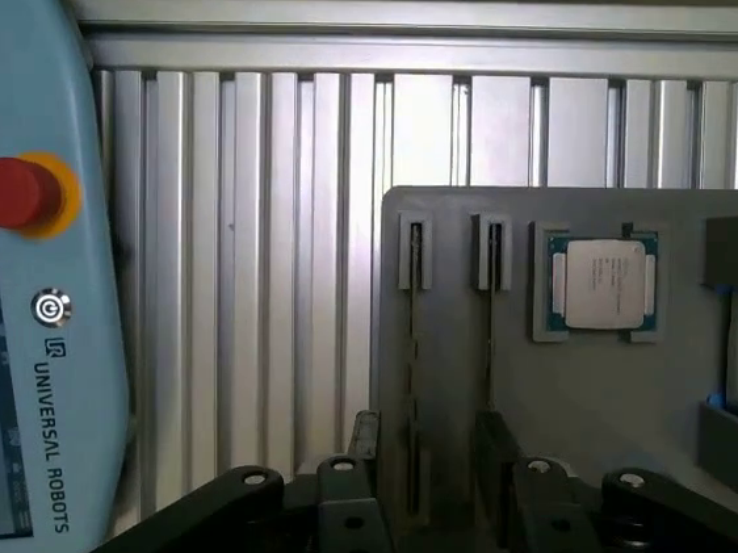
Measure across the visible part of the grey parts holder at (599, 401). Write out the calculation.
Actual size ≈ 17.5 cm
Edge pixels: (374, 361), (722, 361)
Size in pixels = 722 − 374 = 348 px
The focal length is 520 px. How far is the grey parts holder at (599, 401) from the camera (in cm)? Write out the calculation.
Distance from the camera = focal length × actual size / size in pixels = 520 × 17.5 / 348 = 26.1 cm
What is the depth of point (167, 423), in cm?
26.6
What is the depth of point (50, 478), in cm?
23.3
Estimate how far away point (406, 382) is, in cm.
25.9
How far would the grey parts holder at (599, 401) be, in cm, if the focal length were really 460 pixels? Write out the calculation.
Distance from the camera = focal length × actual size / size in pixels = 460 × 17.5 / 348 = 23.1 cm
